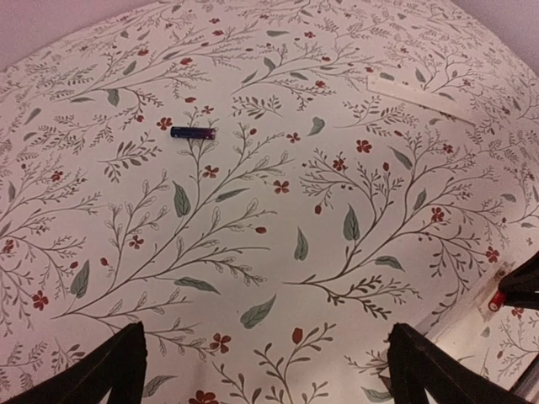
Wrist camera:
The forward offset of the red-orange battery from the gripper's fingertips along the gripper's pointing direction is 1.8 inches.
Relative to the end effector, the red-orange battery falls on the right.
